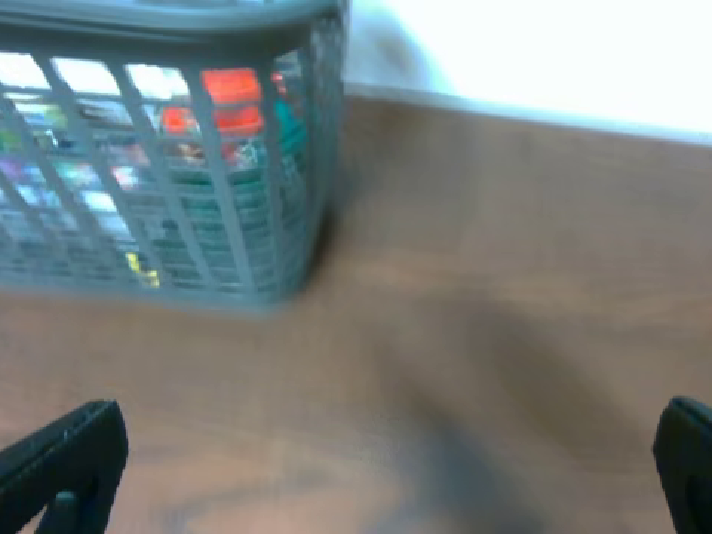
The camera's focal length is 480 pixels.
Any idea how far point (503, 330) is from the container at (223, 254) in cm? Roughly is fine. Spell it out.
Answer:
Twenty-five centimetres
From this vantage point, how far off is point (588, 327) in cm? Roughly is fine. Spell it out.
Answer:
Forty-three centimetres
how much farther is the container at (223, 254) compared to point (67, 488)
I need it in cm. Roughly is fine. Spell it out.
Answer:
Twenty-seven centimetres
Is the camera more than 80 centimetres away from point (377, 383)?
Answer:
No
